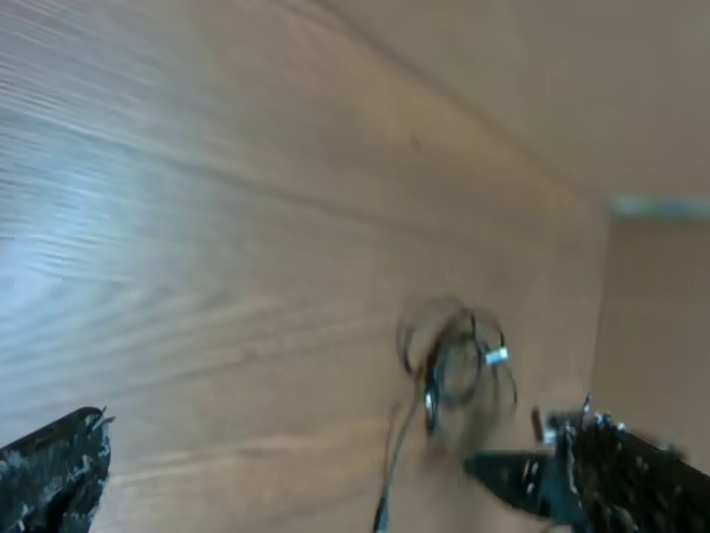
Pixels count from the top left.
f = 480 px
Operator: Which sits further from the lens, the surface at column 592, row 145 or the surface at column 190, row 501?
Robot: the surface at column 592, row 145
Operator: farther from camera: the surface at column 221, row 351 than the surface at column 98, row 271?
Robot: yes
Operator: i need the depth for the surface at column 65, row 467
Robot: about 8.0 cm
Operator: how far away is the surface at column 74, row 322 from the camera in this shot
Robot: about 29.0 cm
